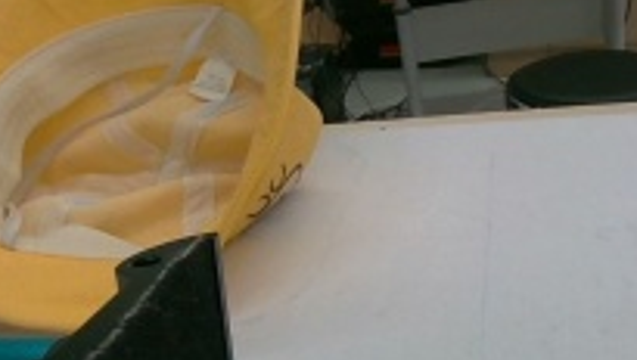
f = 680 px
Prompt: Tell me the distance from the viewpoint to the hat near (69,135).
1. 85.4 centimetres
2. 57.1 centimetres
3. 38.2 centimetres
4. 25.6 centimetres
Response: 3

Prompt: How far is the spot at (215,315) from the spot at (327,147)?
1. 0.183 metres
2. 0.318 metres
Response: 2

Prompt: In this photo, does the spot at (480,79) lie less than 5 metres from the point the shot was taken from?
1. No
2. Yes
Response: 2

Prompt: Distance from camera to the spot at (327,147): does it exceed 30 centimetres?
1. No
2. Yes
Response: 2

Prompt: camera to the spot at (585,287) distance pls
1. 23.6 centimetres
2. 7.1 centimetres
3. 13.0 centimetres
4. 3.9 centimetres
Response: 1

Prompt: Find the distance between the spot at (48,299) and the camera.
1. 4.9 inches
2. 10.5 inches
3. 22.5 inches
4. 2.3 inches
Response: 2

